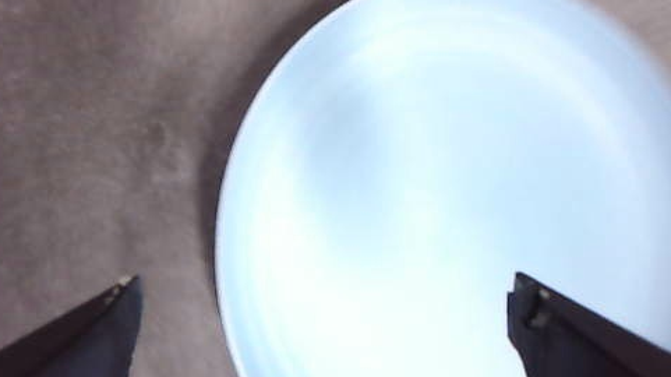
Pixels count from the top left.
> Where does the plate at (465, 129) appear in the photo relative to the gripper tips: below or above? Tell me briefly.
The plate at (465, 129) appears above the gripper tips in the photo.
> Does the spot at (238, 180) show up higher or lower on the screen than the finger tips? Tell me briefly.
The spot at (238, 180) is higher in the picture.
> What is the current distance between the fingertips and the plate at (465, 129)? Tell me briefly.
The distance separating the plate at (465, 129) from the fingertips is 14 cm.
